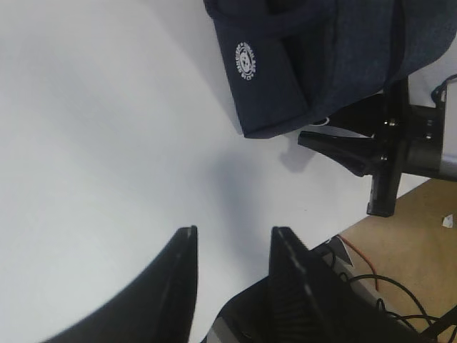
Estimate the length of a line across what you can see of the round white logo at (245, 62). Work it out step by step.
Real span ~ 3.5 cm
Edges: (242, 42), (248, 80)
Span in pixels = sqrt((248 - 242)**2 + (80 - 42)**2) = 38 px
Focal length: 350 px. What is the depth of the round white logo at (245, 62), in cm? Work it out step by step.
Distance = focal length * real span / span in pixels = 350 * 3.5 / 38 = 32.2 cm
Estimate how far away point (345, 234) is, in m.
1.23
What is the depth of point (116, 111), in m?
0.36
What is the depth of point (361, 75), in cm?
23.7
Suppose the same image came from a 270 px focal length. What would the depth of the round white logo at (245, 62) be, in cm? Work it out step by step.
Distance = focal length * real span / span in pixels = 270 * 3.5 / 38 = 24.9 cm
